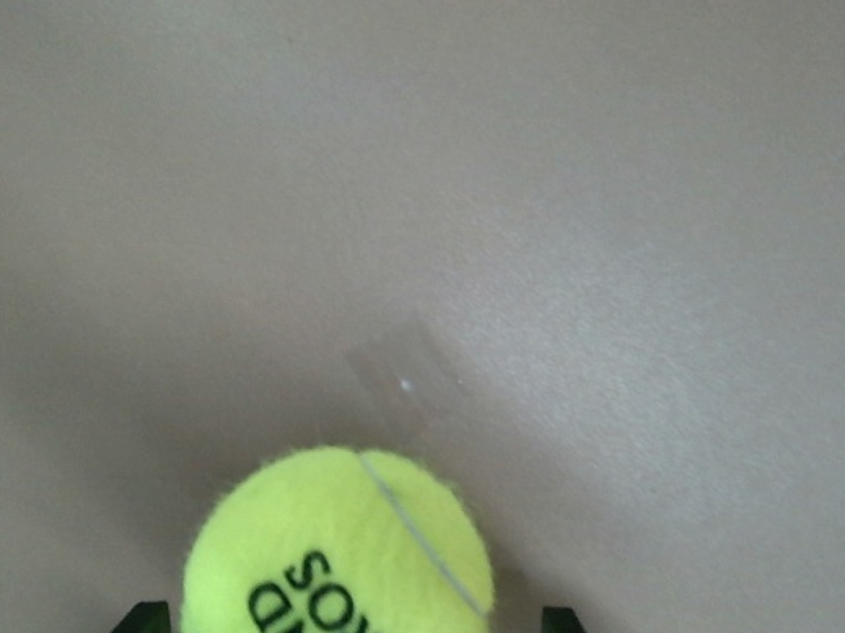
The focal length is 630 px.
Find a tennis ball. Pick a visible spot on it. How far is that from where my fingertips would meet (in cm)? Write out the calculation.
Where the fingertips would meet: pixel (361, 622), depth ≈ 16.4 cm
Tennis ball: pixel (339, 594), depth ≈ 11.4 cm
Ahead = object depth - fingertip depth = 11.4 - 16.4 = -5.0 cm
Right of the fingertips ≈ -0.1 cm
Down from the fingertips ≈ -2.3 cm
Straight-line distance = sqrt(ahead^2 + right^2 + down^2) = sqrt((-5.0)^2 + (-0.1)^2 + (-2.3)^2) = 5.5 cm
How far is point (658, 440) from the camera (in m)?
0.169
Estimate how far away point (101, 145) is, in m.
0.185
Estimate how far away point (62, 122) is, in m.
0.186
